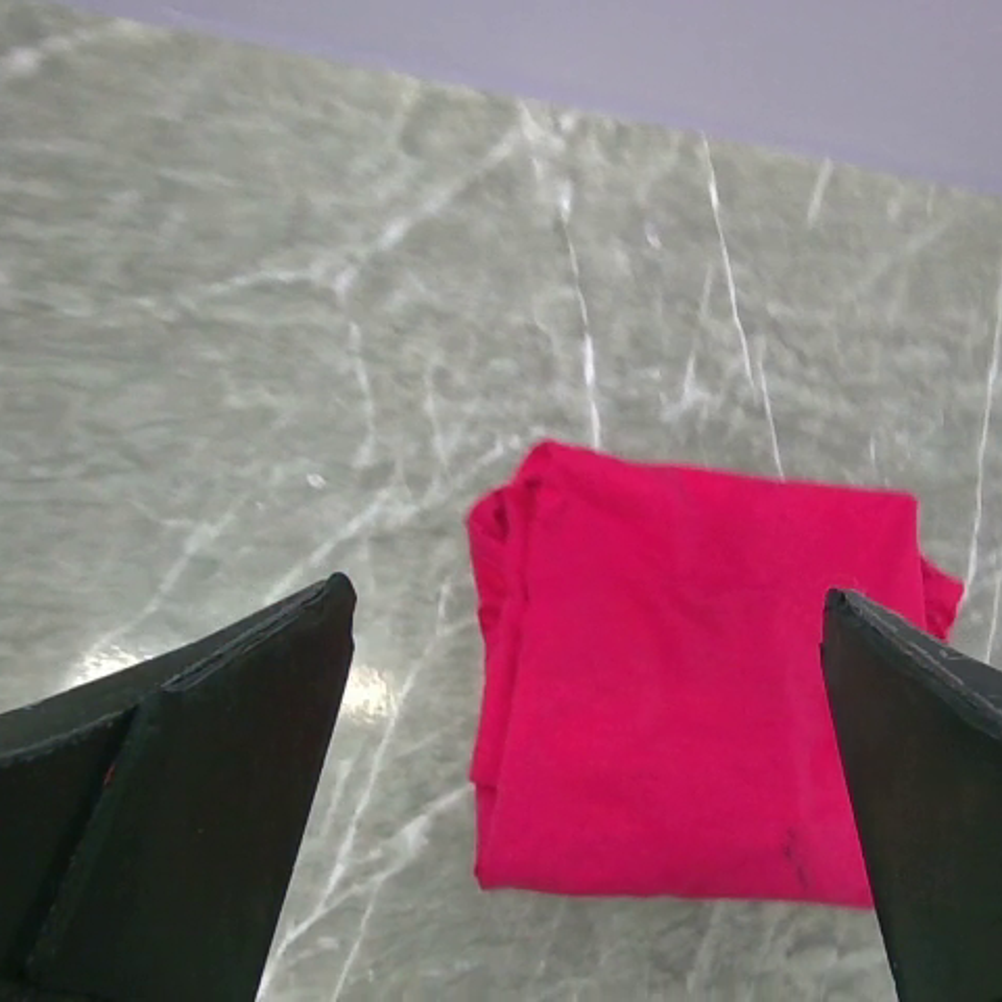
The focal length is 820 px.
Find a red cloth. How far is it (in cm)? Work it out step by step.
Position in the image: (654, 756)
Opposite edges: (695, 896), (719, 473)
Size in the image = √((719 - 695)² + (896 - 473)²) = 424 px
Actual size ≈ 21.4 cm
Distance = focal length · actual size / size in the image = 820 · 21.4 / 424 = 41.4 cm
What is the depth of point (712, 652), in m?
0.405
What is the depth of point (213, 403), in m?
0.416
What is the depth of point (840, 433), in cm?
49.8
